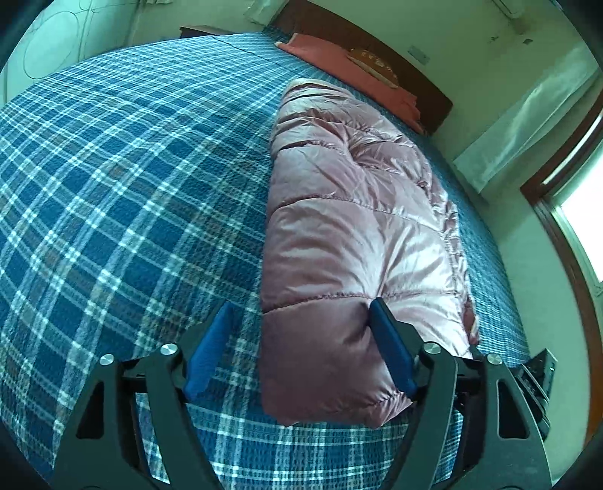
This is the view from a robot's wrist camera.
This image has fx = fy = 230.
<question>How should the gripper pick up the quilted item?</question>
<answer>Pinch a thick fold of the fabric firmly and lift slowly so it doesn't slip or snag.</answer>
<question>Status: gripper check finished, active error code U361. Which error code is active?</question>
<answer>U361</answer>
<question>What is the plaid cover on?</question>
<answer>The bed.</answer>
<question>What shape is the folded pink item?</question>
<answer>It is a long, puffy rectangle.</answer>
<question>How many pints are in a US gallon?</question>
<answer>There are eight pints in a US gallon.</answer>
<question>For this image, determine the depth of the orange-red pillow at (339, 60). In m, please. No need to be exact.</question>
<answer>I'd estimate 1.03 m.</answer>
